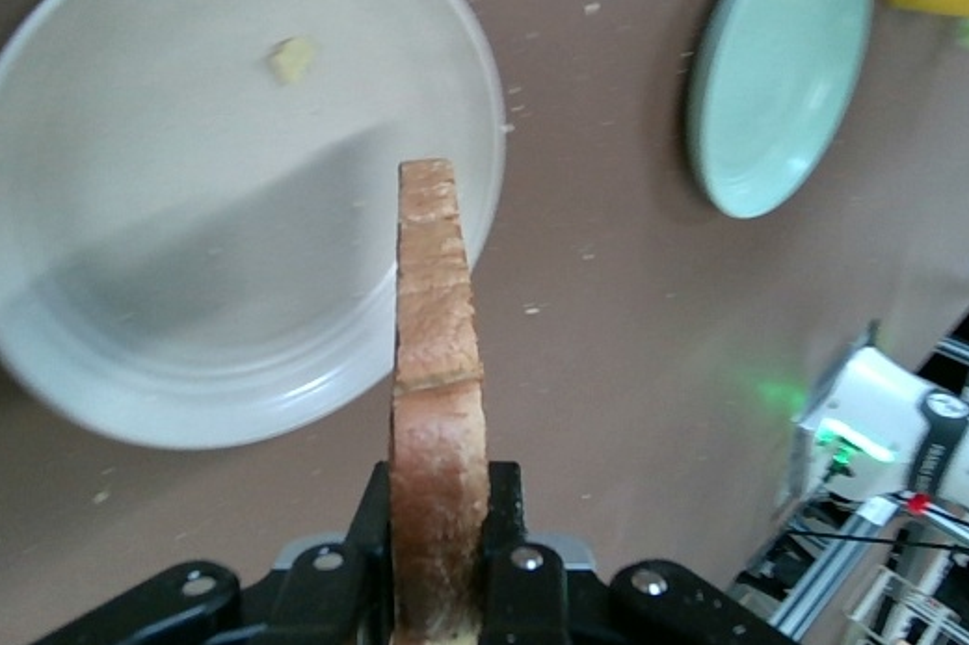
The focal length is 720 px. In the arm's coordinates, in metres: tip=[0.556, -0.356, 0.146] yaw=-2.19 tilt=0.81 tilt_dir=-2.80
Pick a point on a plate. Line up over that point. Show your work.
Plate: at (192, 129)
Spot straight below the gripper: (198, 254)
Offset right in the picture: about 0.008 m
Offset up in the picture: about 0.045 m
Picture right, in the arm's axes = (cos(yaw), sin(yaw)) = (cos(-2.19), sin(-2.19)) = (-0.580, -0.814)
Picture up, in the arm's axes = (-sin(yaw), cos(yaw)) = (0.814, -0.580)
Move = offset right * picture right + offset up * picture up = 0.008 * (-0.580, -0.814) + 0.045 * (0.814, -0.580) = (0.032, -0.033) m
New position = tip + move = (0.556, -0.356) + (0.032, -0.033) = (0.588, -0.389) m
Distance to move = sqrt(0.032^2 + (-0.033)^2) = 0.046 m
Lined up before the move (within 0.02 m)? 0.046 >= 0.02, so no
